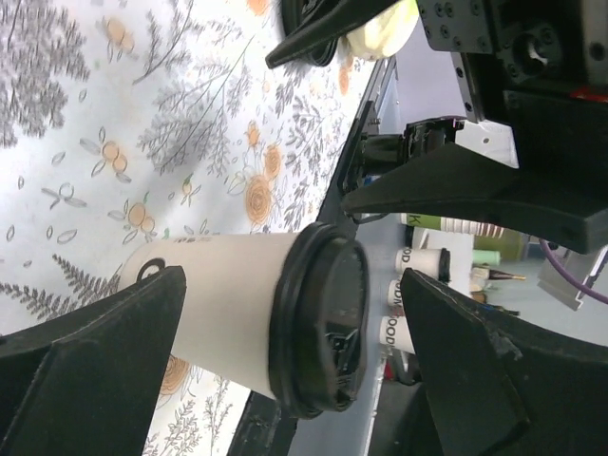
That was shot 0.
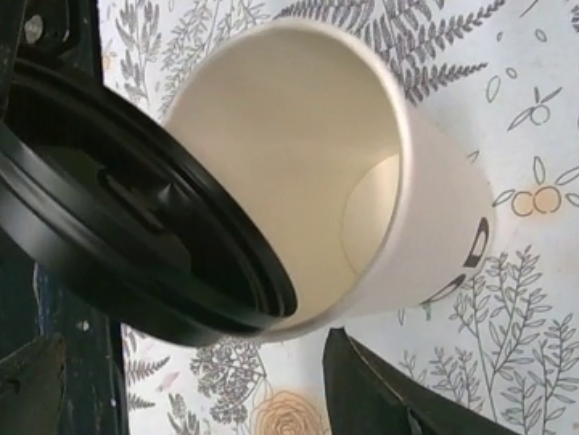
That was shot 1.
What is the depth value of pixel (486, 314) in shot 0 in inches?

3.7

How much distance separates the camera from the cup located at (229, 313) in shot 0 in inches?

6.0

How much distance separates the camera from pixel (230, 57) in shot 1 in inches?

7.5

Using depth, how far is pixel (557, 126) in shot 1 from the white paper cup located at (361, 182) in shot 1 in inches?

3.0

